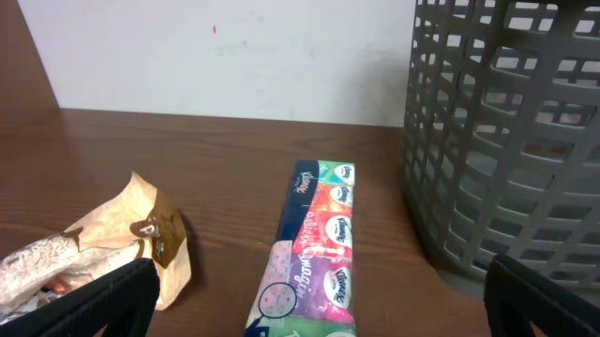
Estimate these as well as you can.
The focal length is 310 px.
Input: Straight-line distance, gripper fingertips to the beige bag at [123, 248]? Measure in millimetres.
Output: approximately 246 mm
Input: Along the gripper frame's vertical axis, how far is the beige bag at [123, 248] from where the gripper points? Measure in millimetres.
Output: 115 mm down
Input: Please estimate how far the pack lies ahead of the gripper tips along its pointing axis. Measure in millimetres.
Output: approximately 123 mm
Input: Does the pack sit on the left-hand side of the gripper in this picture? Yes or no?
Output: no
